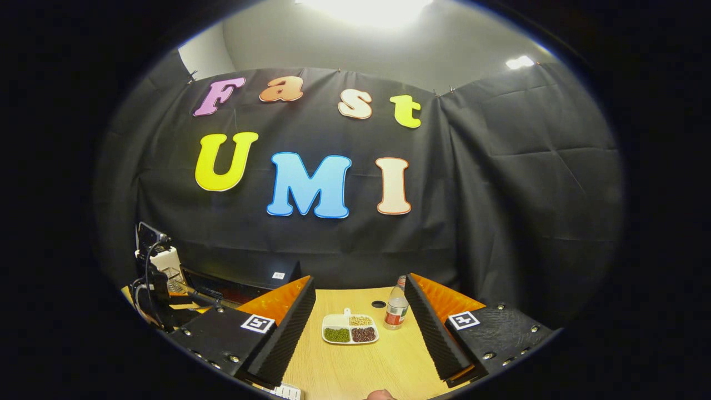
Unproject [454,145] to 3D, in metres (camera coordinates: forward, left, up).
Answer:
(0.809, -0.523, 0.352)

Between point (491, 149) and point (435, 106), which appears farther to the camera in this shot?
point (435, 106)

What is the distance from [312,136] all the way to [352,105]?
29.2cm

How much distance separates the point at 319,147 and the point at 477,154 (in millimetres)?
743

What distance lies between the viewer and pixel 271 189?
0.648 m

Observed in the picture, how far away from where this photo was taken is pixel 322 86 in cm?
74.3

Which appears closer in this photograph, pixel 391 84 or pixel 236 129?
pixel 236 129

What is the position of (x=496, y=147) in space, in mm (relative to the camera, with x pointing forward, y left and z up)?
(593, -646, 294)

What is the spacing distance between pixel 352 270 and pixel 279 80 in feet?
3.769

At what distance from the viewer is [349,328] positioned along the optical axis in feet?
1.179

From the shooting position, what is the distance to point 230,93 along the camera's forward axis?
1.971ft

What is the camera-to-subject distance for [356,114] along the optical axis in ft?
2.514

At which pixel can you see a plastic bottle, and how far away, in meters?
(395, 311), 0.364 meters

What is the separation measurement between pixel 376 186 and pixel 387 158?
0.534 ft

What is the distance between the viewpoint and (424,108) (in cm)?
87.6

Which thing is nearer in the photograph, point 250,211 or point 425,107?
point 250,211

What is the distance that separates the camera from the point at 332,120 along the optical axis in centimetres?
73.3

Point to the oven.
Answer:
(244,283)

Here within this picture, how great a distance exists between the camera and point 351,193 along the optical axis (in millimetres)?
713
